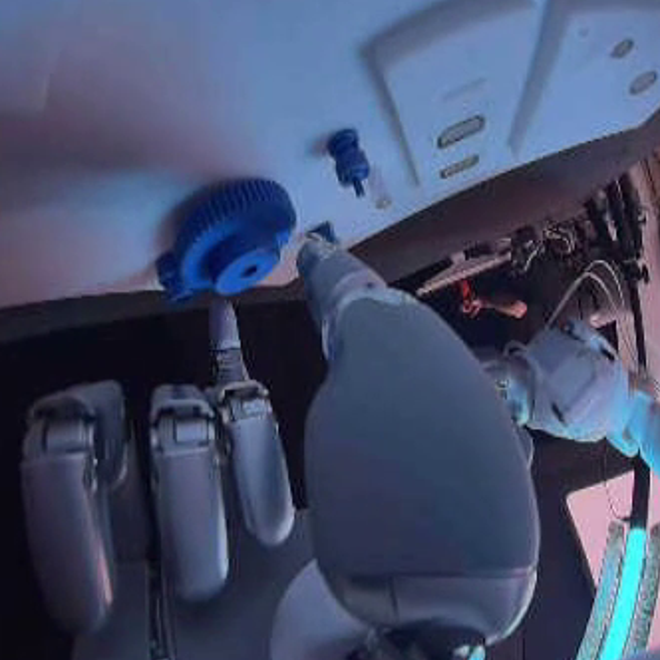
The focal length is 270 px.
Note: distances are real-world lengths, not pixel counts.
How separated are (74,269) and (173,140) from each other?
0.080 m

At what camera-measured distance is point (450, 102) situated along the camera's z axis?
0.087m

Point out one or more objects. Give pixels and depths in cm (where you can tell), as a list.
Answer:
- toothed gear (233, 239): 11.4 cm
- board (128, 82)

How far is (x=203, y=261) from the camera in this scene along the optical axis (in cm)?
11.7

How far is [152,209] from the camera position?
3.57 inches

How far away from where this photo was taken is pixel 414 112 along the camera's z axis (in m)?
0.089

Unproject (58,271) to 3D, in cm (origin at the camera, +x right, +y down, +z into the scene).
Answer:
(-12.4, -2.6, 8.3)

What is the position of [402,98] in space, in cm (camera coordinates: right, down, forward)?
(2.7, -6.4, 8.0)

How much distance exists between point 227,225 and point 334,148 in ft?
0.171

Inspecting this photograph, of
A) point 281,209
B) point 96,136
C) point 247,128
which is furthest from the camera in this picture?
point 281,209

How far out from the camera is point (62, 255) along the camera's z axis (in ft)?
0.253

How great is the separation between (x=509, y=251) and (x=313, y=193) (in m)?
1.608

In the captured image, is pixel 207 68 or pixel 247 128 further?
pixel 247 128

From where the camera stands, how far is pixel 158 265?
12.7 cm

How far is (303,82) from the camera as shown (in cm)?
7.0

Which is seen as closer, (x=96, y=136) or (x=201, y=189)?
(x=96, y=136)

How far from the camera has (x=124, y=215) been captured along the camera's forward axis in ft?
0.273
